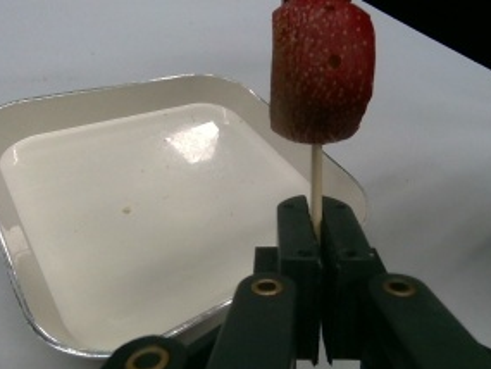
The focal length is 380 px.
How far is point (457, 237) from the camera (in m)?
0.207
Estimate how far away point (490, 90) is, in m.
0.374
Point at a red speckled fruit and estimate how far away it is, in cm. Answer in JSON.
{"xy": [324, 52], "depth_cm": 7.6}
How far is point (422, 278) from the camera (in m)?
0.181
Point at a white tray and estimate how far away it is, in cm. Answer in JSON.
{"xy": [136, 176], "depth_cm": 18.8}
